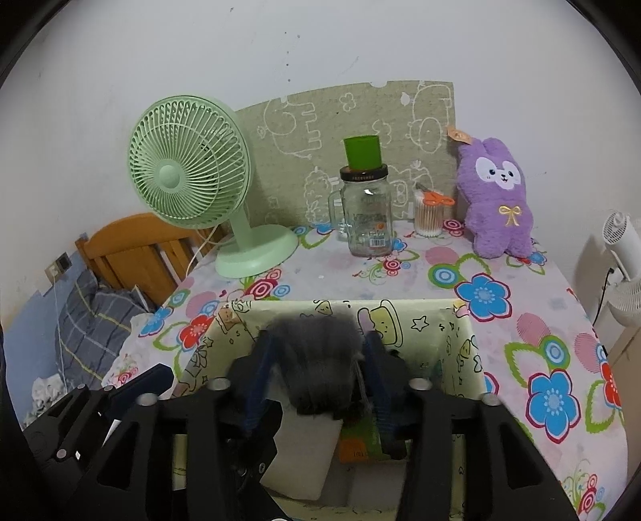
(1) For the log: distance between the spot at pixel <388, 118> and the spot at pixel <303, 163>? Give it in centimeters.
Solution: approx. 19.2 centimeters
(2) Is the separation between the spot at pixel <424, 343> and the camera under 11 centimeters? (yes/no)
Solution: no
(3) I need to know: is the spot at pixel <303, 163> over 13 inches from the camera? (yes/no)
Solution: yes
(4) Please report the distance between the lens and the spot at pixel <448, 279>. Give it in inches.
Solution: approx. 12.4 inches
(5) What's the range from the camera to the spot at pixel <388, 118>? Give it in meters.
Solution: approx. 0.372 meters
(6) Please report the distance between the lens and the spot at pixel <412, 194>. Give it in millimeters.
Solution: approx. 451 millimeters
